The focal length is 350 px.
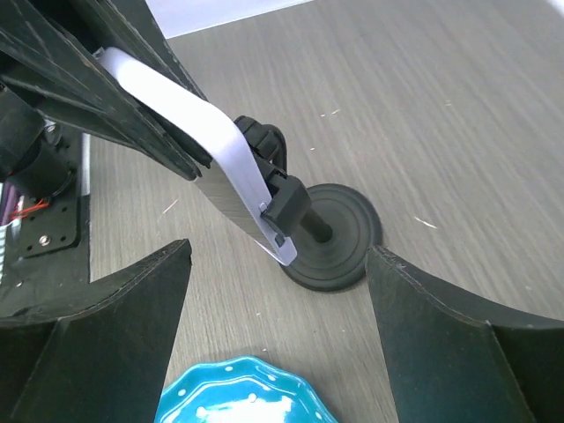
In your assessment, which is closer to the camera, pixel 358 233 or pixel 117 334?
pixel 117 334

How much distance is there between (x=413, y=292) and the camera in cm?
9.5

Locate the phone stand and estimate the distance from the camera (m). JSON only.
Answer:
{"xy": [344, 251], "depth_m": 0.352}

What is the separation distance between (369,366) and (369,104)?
0.32 meters

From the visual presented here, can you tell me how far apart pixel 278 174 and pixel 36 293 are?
36.4 cm

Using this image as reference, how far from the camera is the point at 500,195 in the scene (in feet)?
1.24

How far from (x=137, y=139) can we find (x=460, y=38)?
52.9 centimetres

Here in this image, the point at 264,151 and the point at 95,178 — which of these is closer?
the point at 264,151

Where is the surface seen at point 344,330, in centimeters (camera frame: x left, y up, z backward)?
(-5.8, -11.5, -33.1)

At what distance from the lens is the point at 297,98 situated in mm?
472

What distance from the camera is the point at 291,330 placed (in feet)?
1.10

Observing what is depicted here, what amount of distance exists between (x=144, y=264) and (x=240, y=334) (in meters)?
0.25

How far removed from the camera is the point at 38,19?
0.10 m

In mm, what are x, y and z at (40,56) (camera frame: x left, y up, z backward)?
(74, 47, -105)

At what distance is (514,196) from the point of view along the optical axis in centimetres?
37.5

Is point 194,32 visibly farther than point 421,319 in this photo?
Yes

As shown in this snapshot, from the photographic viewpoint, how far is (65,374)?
0.213ft

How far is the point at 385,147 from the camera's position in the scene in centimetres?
42.2
